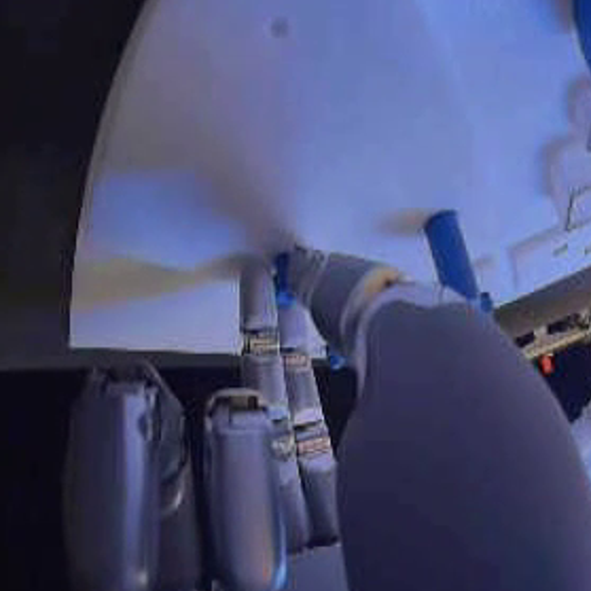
Question: As seen in the photo, which lies farther from the camera: pixel (244, 100) or pixel (246, 189)?
[A] pixel (244, 100) [B] pixel (246, 189)
Answer: B

Question: Checking: how far is pixel (539, 172) from my camera right now?
[A] 0.108 metres [B] 0.347 metres [C] 0.159 metres [D] 0.235 metres
Answer: A

Question: Can you tell me whether pixel (289, 77) or pixel (253, 168) is closer to the camera?
[A] pixel (289, 77) [B] pixel (253, 168)
Answer: A

Question: Can you tell how far the peg at (456, 253) is from the camera?
[A] 0.108 metres [B] 0.015 metres [C] 0.056 metres [D] 0.029 metres
Answer: A

Question: Estimate depth: pixel (388, 176).
[A] 0.113 metres [B] 0.209 metres [C] 0.389 metres
Answer: A

Question: Compute the depth of pixel (386, 128) in camera coordinates.
[A] 0.053 metres [B] 0.093 metres
Answer: B

